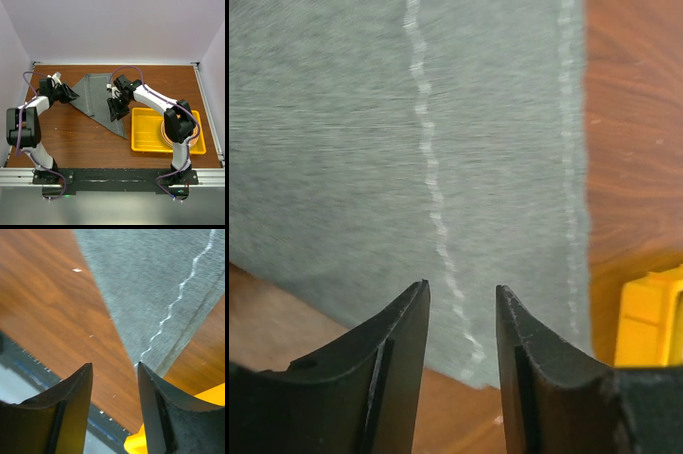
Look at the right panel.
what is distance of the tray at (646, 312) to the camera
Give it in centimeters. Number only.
39.4
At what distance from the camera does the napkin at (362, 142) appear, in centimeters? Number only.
19.6
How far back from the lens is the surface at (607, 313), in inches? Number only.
16.1
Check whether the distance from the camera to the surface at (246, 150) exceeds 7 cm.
yes
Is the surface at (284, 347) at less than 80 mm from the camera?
no
